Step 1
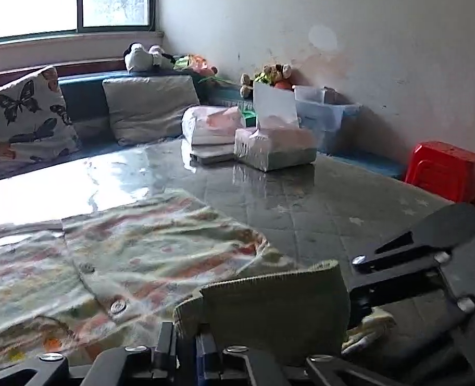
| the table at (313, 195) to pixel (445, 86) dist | 58.2 inches |
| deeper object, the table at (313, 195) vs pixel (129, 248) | the table at (313, 195) |
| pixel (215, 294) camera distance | 6.1 inches |
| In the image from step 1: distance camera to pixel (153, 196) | 19.0 inches |
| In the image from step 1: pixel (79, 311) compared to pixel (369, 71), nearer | pixel (79, 311) |
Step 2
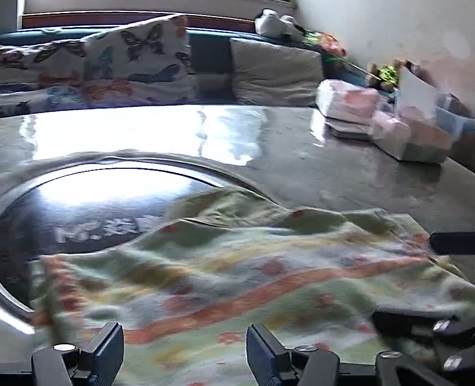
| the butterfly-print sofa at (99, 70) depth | 69.3 inches |
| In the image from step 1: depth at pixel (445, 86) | 62.8 inches |
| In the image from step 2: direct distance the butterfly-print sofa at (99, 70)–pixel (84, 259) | 69.5 inches |
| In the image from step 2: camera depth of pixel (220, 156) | 17.7 inches |
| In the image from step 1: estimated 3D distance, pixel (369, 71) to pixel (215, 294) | 78.5 inches |
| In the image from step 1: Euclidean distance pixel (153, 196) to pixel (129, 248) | 4.9 inches |
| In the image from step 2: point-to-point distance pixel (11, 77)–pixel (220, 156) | 63.0 inches |
